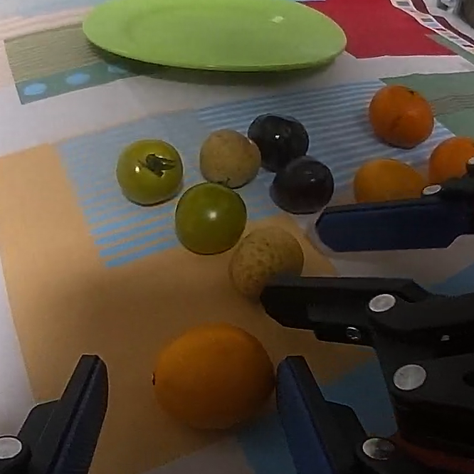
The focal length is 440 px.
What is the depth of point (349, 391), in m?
0.139
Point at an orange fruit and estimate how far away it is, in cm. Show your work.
Location: (214, 376)
Edge pixels: (159, 404), (265, 350)
Size in pixels = sqrt((265 - 159)^2 + (404 - 350)^2) = 119 px
True size: about 3.4 cm
Distance from the camera = focal length * true size / size in pixels = 440 * 3.4 / 119 = 12.6 cm
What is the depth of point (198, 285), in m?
0.168
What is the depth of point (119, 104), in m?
0.258
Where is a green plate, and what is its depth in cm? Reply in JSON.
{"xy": [174, 26], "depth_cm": 34.4}
